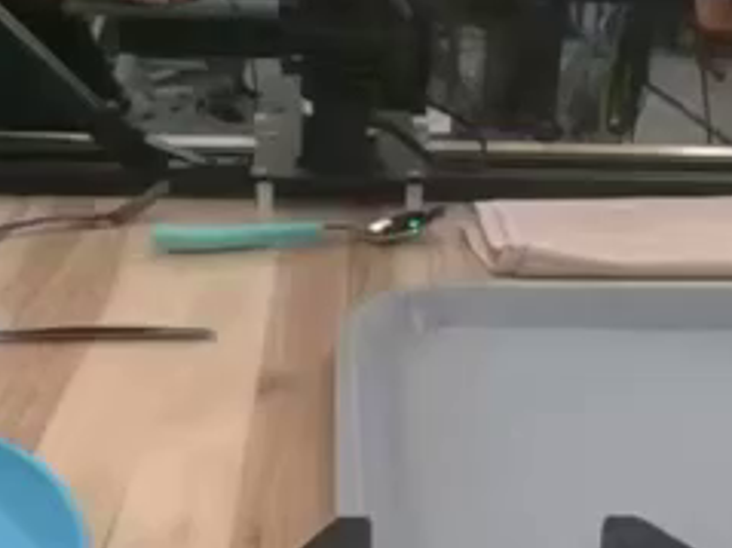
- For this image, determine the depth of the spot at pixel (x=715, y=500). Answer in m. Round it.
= 0.37
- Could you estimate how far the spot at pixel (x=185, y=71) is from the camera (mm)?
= 1230
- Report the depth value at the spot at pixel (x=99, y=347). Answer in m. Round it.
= 0.51
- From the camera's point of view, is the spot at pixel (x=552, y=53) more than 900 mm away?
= yep
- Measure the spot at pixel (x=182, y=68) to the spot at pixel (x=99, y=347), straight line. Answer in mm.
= 786
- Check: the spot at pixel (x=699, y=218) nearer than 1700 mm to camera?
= yep
